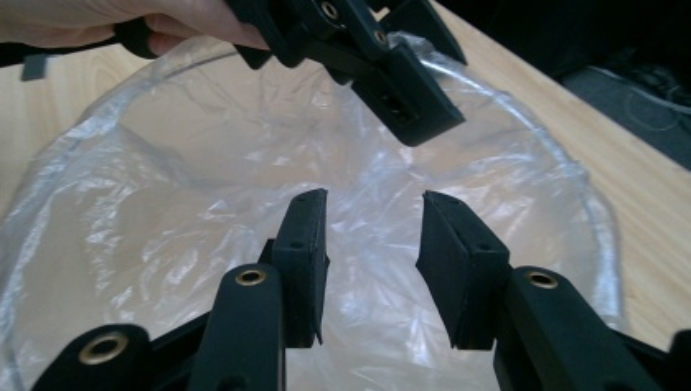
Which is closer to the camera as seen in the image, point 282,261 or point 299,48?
point 282,261

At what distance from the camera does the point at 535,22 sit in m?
1.294

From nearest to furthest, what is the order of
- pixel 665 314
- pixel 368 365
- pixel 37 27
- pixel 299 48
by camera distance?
pixel 299 48 → pixel 37 27 → pixel 368 365 → pixel 665 314

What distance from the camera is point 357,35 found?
0.105m

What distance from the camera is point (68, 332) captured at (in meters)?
0.227

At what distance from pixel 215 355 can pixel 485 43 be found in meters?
0.524

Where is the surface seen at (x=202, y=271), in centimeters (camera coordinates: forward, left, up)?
(25.4, 10.2, -5.4)

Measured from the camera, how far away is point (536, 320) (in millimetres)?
58

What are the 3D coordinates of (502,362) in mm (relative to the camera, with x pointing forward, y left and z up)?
(70, -31, -33)

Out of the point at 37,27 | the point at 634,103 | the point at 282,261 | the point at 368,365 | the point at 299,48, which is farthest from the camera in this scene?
the point at 634,103

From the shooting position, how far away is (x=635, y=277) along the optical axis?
276 millimetres

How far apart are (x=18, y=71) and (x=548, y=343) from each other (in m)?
0.516

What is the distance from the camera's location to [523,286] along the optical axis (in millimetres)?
67

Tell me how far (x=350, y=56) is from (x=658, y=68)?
2169mm

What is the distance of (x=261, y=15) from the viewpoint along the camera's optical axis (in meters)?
0.098

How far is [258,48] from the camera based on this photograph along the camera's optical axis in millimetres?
128

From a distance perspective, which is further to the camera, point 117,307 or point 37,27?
point 117,307

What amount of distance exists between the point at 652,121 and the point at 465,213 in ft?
6.162

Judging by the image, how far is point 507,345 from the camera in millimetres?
70

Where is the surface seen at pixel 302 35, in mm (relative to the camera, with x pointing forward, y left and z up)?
(97, 12, 43)

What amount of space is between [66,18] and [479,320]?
0.534ft

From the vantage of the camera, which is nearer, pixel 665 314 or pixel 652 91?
pixel 665 314
